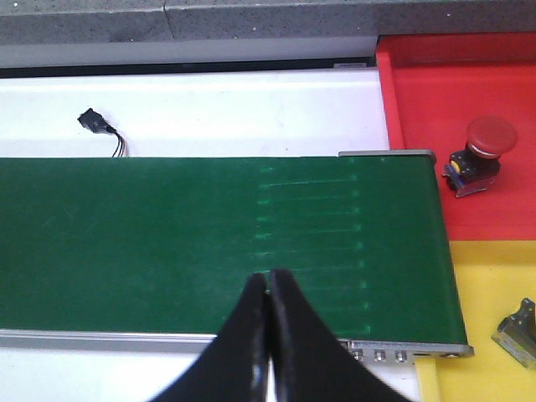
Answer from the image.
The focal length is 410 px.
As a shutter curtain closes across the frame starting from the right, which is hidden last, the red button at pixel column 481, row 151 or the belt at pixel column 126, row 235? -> the belt
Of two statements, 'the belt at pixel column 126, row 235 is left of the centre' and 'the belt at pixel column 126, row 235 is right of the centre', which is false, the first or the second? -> the second
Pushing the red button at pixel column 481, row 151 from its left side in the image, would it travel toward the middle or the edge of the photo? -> the edge
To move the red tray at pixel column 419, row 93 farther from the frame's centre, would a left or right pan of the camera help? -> left
